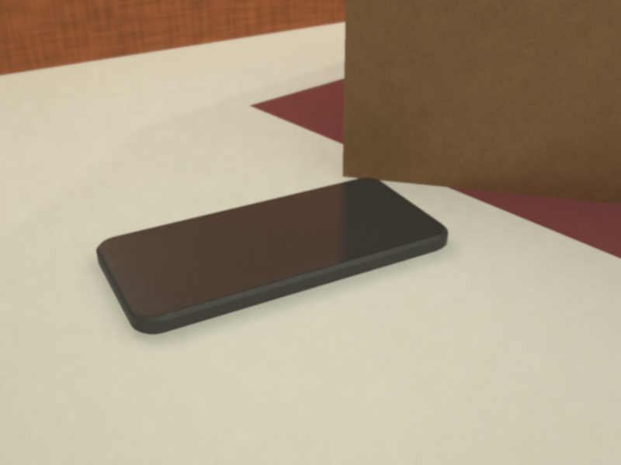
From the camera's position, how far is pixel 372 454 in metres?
0.222

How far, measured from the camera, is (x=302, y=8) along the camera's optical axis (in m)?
0.917

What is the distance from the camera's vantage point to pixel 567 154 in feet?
1.178

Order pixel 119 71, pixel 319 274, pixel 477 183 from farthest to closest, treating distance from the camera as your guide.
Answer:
pixel 119 71, pixel 477 183, pixel 319 274

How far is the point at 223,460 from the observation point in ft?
0.723

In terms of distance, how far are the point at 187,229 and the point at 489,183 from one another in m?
0.157

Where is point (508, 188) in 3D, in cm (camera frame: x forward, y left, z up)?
(37.5, -10.2, 2.2)

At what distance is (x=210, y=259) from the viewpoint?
30.6 cm

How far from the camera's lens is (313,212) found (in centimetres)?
34.2

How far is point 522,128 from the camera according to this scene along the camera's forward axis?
0.358m

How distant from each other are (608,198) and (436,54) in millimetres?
112

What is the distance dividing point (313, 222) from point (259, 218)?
2.5 centimetres

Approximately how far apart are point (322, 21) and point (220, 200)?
62.6 cm

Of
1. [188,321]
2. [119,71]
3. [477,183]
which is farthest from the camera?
[119,71]

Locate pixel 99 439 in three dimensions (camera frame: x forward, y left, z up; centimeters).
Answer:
(22.8, 6.6, -6.5)

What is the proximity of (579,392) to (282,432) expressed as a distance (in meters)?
0.100

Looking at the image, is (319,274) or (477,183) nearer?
(319,274)

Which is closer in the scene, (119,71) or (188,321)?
(188,321)

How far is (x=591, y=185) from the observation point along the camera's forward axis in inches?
14.32

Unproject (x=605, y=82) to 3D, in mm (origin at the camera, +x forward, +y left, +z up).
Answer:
(339, -136, 69)

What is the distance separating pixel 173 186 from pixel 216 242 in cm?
8.0

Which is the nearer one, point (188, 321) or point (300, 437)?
point (300, 437)

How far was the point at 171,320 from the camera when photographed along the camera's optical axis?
27.3cm
